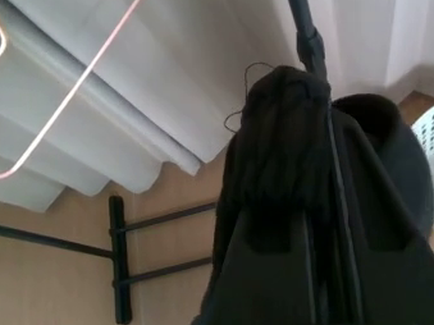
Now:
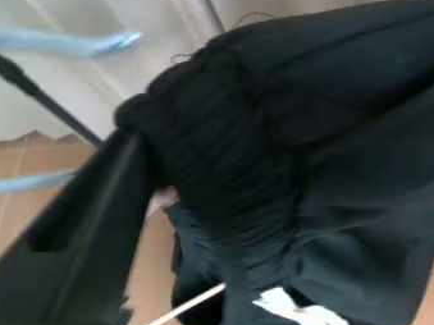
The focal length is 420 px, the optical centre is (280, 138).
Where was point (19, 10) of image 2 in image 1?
out of view
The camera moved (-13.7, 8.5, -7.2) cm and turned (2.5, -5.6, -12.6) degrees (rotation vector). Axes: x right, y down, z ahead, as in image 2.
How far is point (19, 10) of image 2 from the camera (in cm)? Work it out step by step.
In image 1: out of view, so can't triangulate
Depth ≈ 91.5 cm
